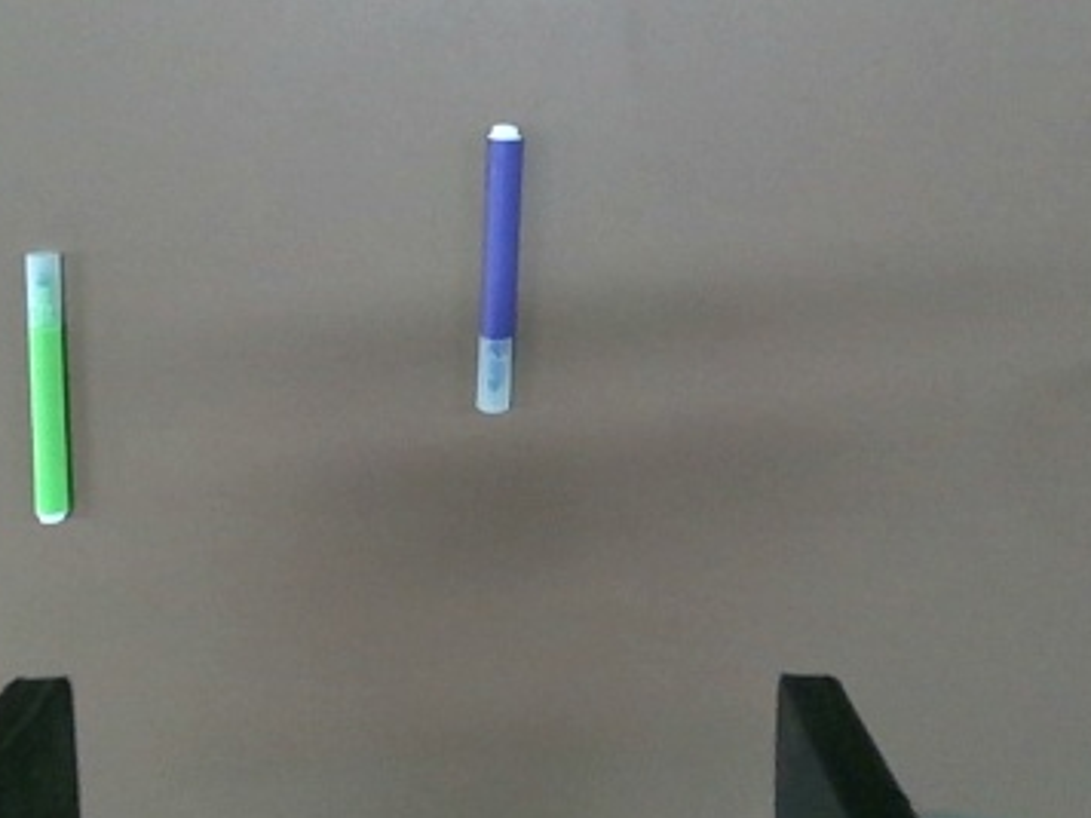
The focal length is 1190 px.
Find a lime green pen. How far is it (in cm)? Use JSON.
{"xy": [47, 387], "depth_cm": 56.5}
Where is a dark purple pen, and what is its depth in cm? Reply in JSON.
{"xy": [494, 271], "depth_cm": 54.5}
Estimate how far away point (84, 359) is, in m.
0.570
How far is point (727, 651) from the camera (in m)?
0.581
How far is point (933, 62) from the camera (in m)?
0.521
